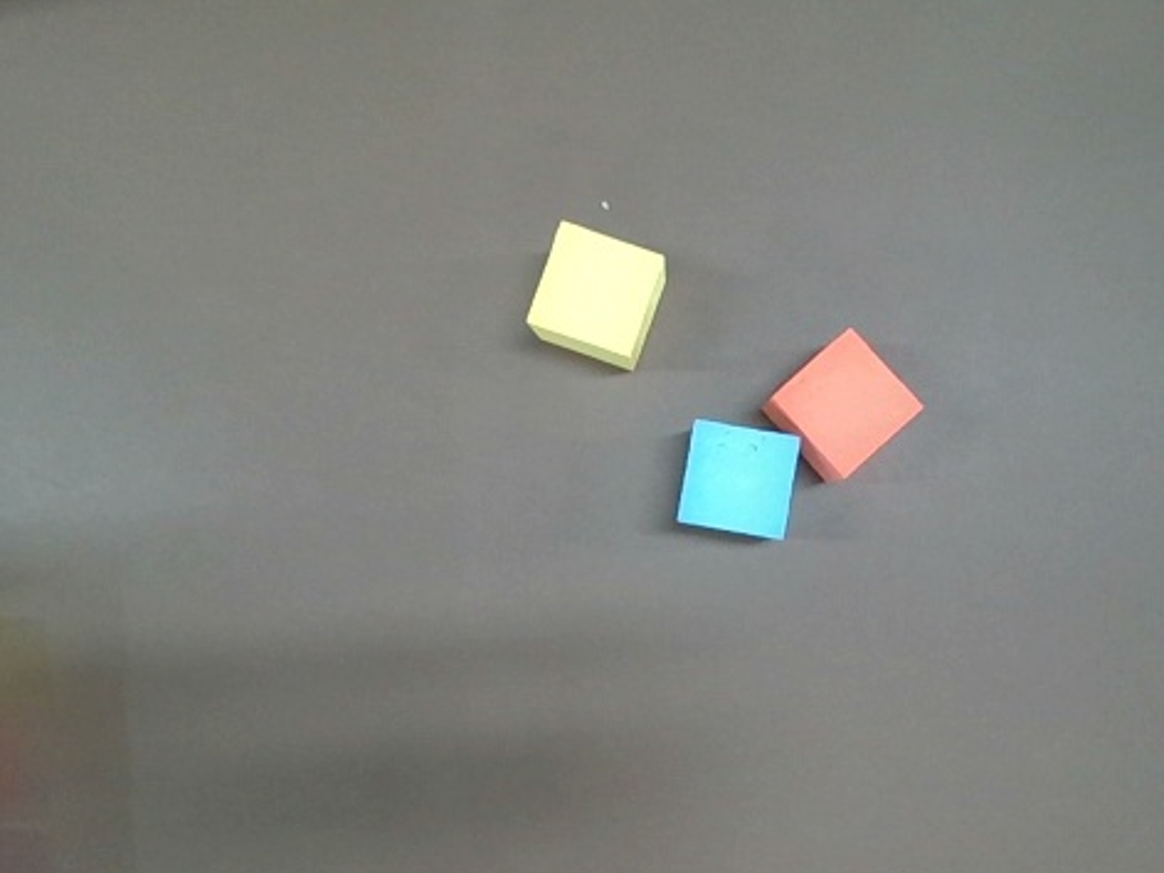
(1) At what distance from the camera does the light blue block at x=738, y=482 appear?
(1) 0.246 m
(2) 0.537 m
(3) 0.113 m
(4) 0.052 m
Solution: (2)
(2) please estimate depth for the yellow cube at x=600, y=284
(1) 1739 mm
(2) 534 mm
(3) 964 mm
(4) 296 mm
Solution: (2)
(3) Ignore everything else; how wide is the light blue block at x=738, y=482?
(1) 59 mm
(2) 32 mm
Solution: (1)
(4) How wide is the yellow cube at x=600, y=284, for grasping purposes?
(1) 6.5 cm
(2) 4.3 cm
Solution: (1)
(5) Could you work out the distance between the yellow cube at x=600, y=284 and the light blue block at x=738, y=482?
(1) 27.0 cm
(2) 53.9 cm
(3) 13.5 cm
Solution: (3)
